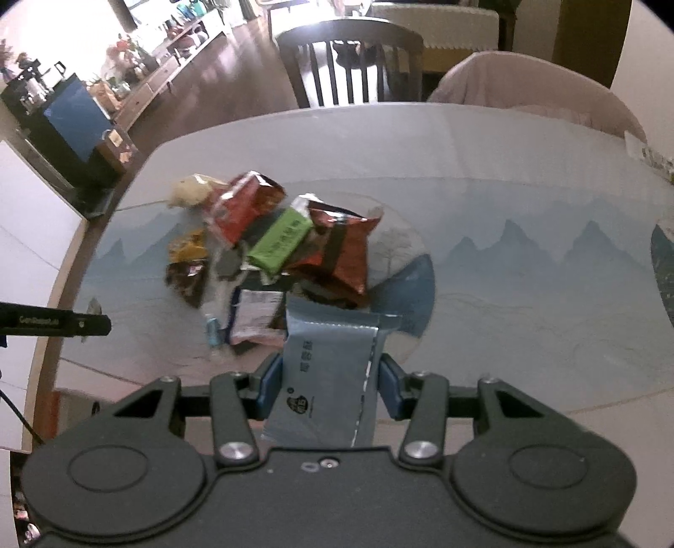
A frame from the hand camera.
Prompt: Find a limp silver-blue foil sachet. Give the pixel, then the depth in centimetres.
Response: (332,371), 13 cm

